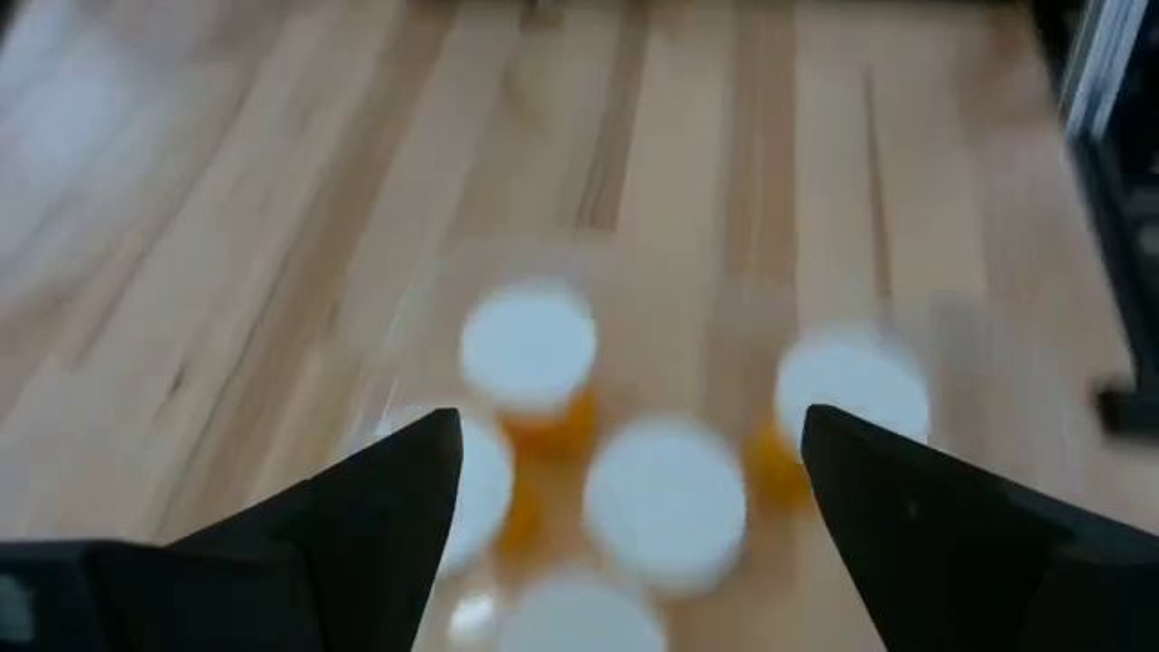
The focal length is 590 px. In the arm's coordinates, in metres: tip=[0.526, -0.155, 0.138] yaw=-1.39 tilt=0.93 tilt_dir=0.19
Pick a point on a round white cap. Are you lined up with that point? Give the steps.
Round white cap: pixel (573, 616)
Spot straight below the gripper: (624, 522)
Offset right in the image ≈ -0.014 m
Offset up in the image ≈ -0.023 m
Image right, in the arm's axes = (cos(yaw), sin(yaw)) = (cos(-1.39), sin(-1.39)) = (0.180, -0.984)
Image up, in the arm's axes = (-sin(yaw), cos(yaw)) = (0.984, 0.180)
Move = offset right × image right + offset up × image up = -0.014 × (0.180, -0.984) + (-0.023) × (0.984, 0.180) = (-0.025, 0.010) m
New position = tip + move = (0.526, -0.155) + (-0.025, 0.010) = (0.501, -0.145) m
Distance to move = √((-0.025)² + 0.010²) = 0.027 m
Lined up (within 0.02 m)? 0.027 ≥ 0.02, so no
